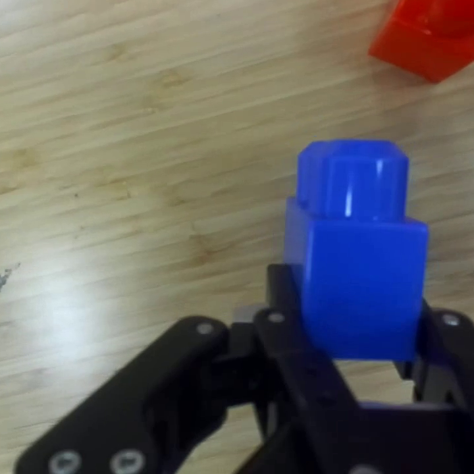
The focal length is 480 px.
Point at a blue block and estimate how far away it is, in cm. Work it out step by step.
Pixel: (354, 251)
Opposite edges: (351, 358), (360, 140)
Size in the image = sqrt((360 - 351)^2 + (358 - 140)^2) = 218 px
Physical size ≈ 6.2 cm
Depth = focal length * physical size / size in the image = 480 * 6.2 / 218 = 13.7 cm
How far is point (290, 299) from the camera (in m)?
0.141
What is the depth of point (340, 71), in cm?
19.2
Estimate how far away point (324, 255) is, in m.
0.131
